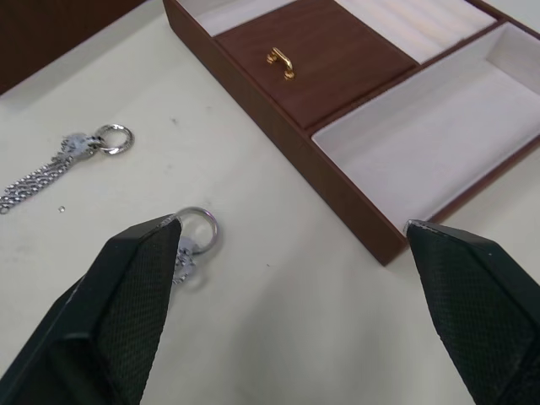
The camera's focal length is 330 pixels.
estimated depth of pixel column 291, row 219: 16 centimetres
depth at pixel column 170, row 276: 9 centimetres
camera proximity pixel column 62, row 174 vs pixel column 344, row 194: pixel column 344, row 194
pixel column 62, row 174–pixel column 170, row 276 distance: 12 centimetres
deeper object, pixel column 335, row 96 vs pixel column 60, row 317: pixel column 335, row 96
Distance (pixel column 501, row 379, pixel column 335, row 96): 13 centimetres
viewer distance to pixel column 501, row 379: 6 centimetres
